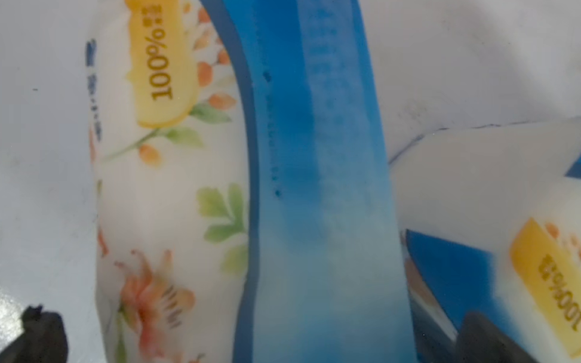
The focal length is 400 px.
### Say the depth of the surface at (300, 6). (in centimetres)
8.8 centimetres

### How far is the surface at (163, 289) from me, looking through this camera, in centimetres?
8.6 centimetres

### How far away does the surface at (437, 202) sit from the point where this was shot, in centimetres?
14.6 centimetres

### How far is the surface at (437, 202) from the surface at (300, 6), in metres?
0.087 metres

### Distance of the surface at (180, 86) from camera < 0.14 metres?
yes

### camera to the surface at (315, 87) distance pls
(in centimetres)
9.0 centimetres

